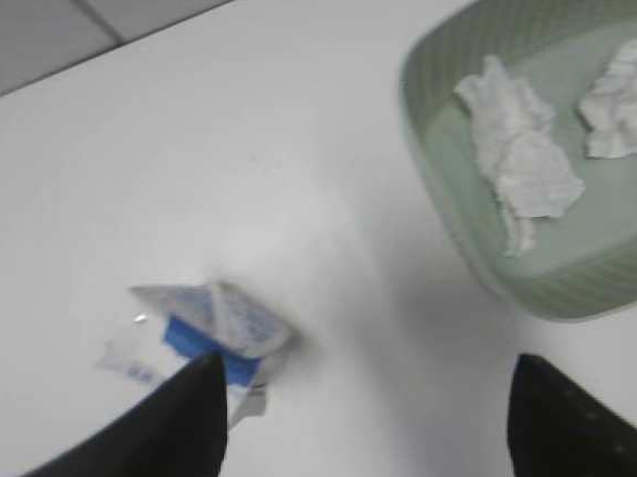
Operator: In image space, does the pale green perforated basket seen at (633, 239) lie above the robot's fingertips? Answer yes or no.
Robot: yes
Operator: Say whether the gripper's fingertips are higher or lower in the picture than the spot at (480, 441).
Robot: higher
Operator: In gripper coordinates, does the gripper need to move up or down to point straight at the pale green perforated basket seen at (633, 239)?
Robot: down
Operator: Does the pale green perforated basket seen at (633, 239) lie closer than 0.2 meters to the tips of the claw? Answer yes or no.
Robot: no
